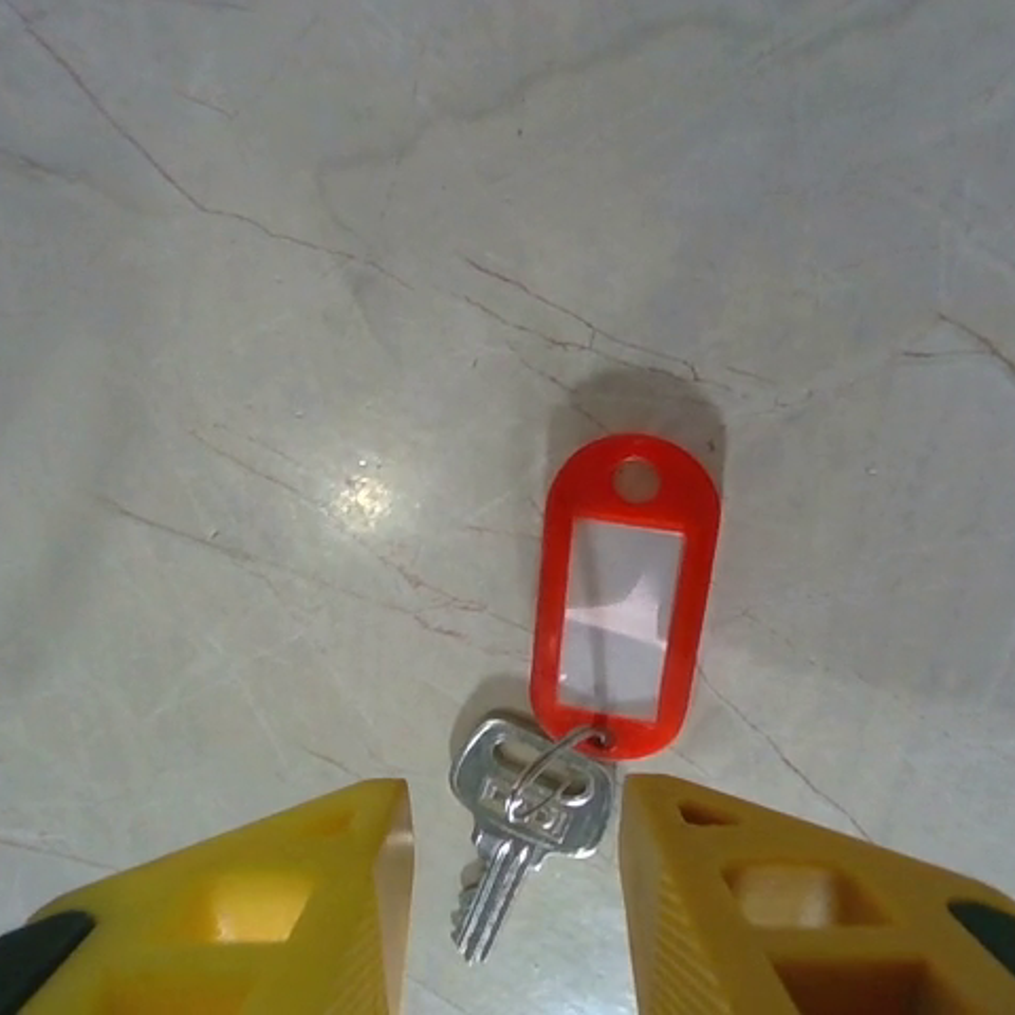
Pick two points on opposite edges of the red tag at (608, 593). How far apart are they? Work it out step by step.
True size ~ 2.2 cm
Opposite edges: (541, 583), (704, 608)
Size in pixels = sqrt((704 - 541)**2 + (608 - 583)**2) = 165 px
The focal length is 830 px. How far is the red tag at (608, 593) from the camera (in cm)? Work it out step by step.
Depth = focal length * true size / size in pixels = 830 * 2.2 / 165 = 11.1 cm
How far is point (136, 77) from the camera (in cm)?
10.2
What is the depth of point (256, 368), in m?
0.114
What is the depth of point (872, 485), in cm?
9.9
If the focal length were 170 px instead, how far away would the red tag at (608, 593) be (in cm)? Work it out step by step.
Depth = focal length * true size / size in pixels = 170 * 2.2 / 165 = 2.3 cm
